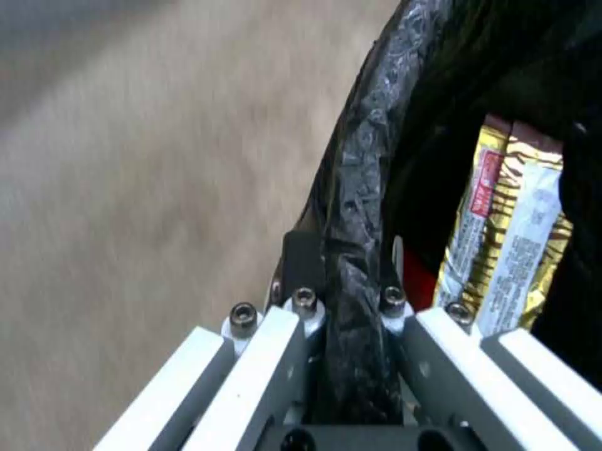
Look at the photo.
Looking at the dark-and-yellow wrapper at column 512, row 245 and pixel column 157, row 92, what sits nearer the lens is the dark-and-yellow wrapper at column 512, row 245.
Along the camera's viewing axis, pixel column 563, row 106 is 18.1 centimetres out.
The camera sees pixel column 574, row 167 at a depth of 18.9 centimetres.
